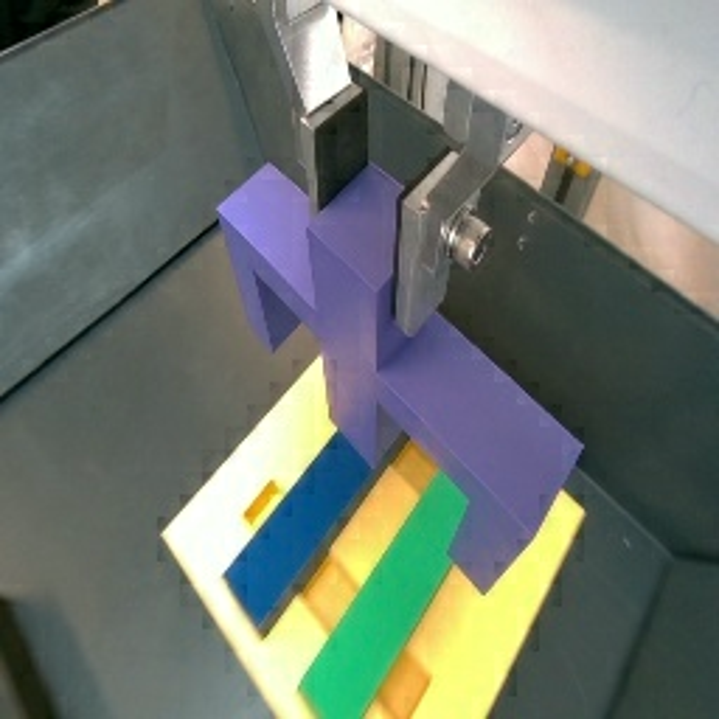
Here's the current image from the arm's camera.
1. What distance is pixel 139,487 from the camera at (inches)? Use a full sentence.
The z-distance from the camera to pixel 139,487 is 15.7 inches.
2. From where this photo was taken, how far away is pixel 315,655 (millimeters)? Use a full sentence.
In this image, the depth of pixel 315,655 is roughly 292 millimeters.
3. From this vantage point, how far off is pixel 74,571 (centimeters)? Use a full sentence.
The camera sees pixel 74,571 at a depth of 36.6 centimeters.
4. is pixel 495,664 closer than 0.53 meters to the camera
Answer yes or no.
yes
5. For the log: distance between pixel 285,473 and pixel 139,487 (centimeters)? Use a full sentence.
As the crow flies, pixel 285,473 to pixel 139,487 is 15.0 centimeters.
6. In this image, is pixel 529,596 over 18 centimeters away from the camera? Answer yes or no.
yes
